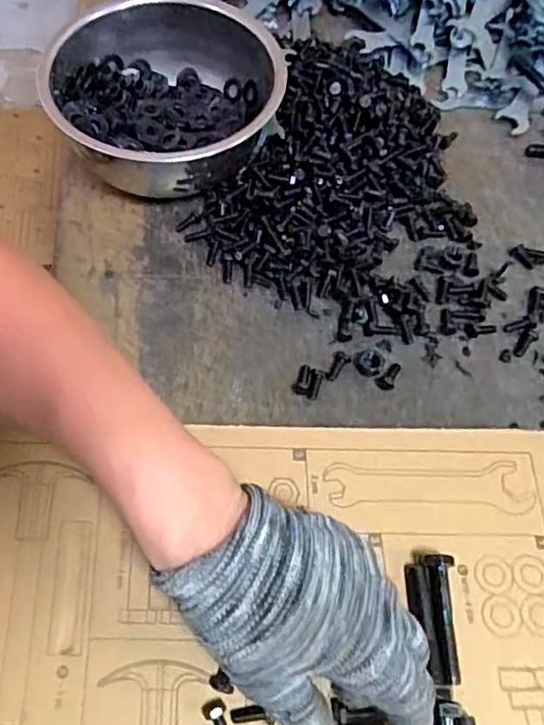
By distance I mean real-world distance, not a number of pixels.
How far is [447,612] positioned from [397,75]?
43.3 cm

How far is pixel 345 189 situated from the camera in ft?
1.51

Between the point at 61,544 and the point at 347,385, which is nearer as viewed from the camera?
the point at 61,544

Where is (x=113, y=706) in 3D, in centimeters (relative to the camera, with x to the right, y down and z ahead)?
(-7.8, 16.6, 28.6)

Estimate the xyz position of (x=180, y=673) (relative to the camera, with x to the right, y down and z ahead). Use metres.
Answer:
(-0.047, 0.153, 0.296)

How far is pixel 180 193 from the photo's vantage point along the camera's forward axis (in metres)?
0.43

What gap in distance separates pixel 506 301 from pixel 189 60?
31.1 cm

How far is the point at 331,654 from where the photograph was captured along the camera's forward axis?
243mm

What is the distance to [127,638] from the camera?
29.9cm

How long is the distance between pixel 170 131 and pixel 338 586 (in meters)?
0.35

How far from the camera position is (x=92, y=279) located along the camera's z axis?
41.1 cm

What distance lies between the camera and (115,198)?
44.8 cm

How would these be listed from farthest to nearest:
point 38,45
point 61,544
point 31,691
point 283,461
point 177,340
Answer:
point 38,45 → point 177,340 → point 283,461 → point 61,544 → point 31,691

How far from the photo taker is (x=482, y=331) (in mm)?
433

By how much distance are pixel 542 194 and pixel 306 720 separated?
431 millimetres

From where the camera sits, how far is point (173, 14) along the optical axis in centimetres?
46.7

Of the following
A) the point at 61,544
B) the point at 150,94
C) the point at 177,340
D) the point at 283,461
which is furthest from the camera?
the point at 150,94

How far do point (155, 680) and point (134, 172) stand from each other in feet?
1.03

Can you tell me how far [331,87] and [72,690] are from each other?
452 mm

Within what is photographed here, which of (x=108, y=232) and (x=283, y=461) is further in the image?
(x=108, y=232)

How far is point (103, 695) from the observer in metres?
0.29

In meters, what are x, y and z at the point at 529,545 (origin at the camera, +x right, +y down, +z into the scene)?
(0.138, 0.100, 0.355)

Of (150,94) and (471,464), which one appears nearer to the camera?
(471,464)
